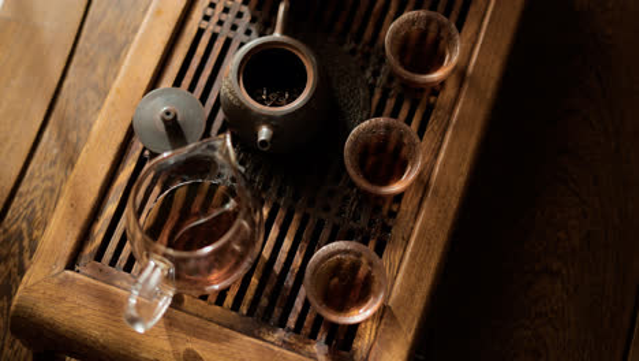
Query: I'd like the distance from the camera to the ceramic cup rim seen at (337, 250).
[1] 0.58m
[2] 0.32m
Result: [1]
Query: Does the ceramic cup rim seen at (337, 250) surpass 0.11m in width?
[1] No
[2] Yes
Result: [1]
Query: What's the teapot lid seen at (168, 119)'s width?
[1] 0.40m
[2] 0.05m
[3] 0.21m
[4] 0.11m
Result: [2]
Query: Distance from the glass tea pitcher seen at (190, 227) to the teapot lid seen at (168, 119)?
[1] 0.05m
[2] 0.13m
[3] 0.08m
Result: [3]
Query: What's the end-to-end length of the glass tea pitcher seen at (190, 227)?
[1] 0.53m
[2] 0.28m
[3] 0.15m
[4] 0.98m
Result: [3]
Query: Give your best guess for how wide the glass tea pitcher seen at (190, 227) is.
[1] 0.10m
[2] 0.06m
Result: [1]
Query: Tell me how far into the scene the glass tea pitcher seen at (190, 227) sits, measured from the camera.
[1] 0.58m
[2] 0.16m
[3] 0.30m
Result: [1]
